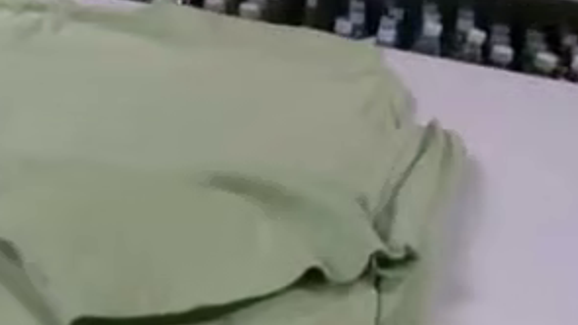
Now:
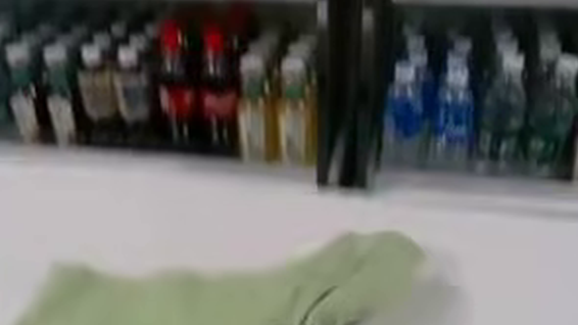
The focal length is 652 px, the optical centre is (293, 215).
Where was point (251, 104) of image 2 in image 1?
hidden
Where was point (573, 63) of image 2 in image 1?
[481, 34]
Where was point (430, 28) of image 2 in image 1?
out of view
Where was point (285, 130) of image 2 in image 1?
hidden
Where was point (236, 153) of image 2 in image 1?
hidden
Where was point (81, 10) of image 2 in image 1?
out of view
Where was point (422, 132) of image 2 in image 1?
hidden
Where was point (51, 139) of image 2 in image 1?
hidden
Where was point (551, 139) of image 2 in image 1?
hidden
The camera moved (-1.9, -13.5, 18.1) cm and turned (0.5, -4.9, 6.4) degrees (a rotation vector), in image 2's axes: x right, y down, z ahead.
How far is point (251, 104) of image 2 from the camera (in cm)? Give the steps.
Same point in image 1: hidden, so can't triangulate
Depth ≈ 111.9 cm
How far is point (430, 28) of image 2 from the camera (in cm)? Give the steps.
Same point in image 1: out of view, so can't triangulate
Depth ≈ 119.3 cm
